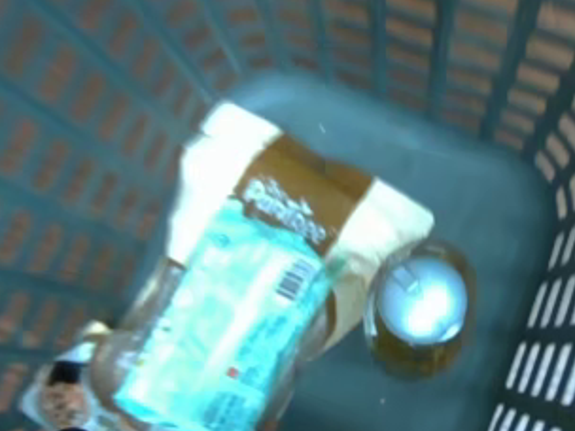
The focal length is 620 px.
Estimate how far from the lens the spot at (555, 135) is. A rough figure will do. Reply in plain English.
It's roughly 32 cm from the lens.
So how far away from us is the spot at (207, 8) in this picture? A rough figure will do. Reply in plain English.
Roughly 33 cm.
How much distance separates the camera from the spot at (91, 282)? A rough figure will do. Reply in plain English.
Maybe 36 cm.
